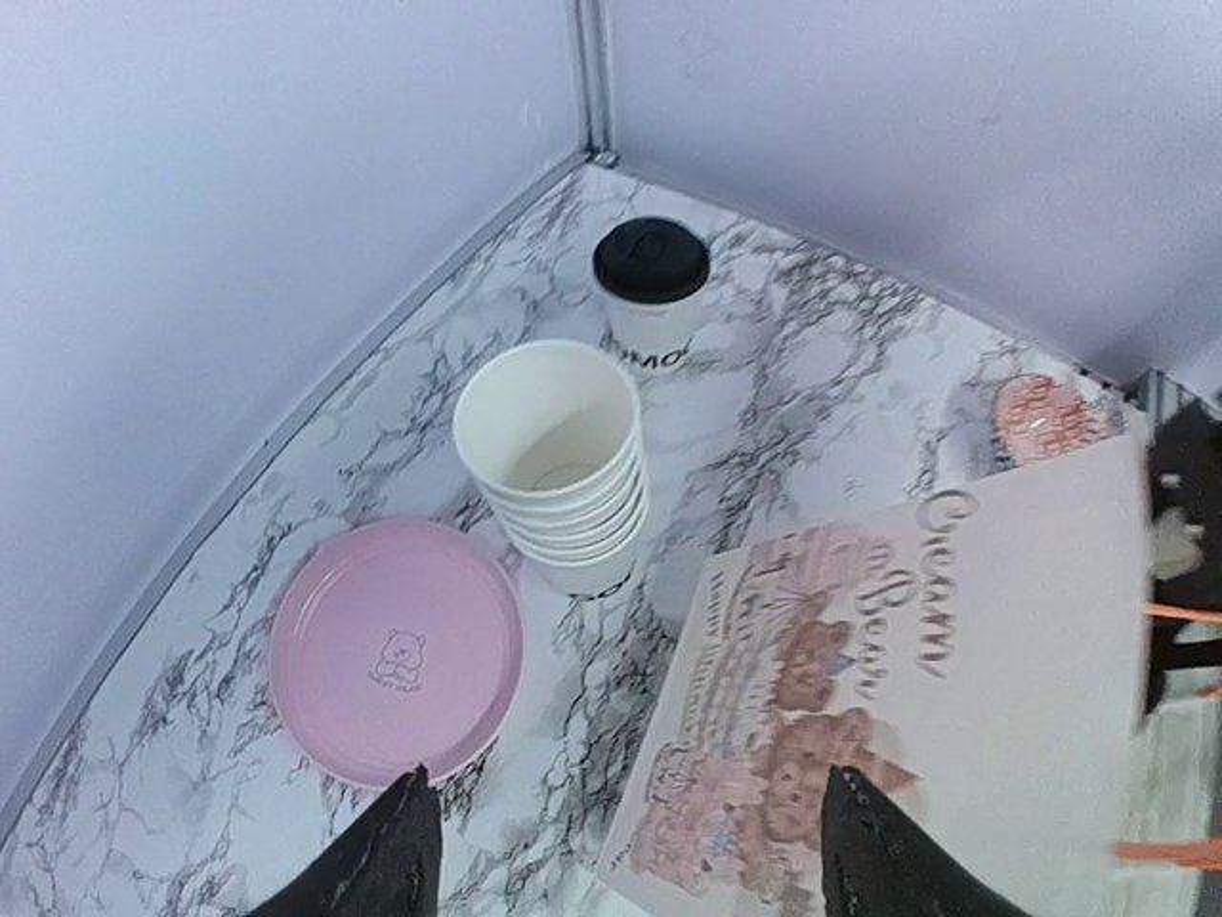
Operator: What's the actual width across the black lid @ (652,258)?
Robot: 8.3 centimeters
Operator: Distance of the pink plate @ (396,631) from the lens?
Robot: 44.3 centimeters
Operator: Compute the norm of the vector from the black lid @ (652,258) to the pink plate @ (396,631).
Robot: 33.1 centimeters
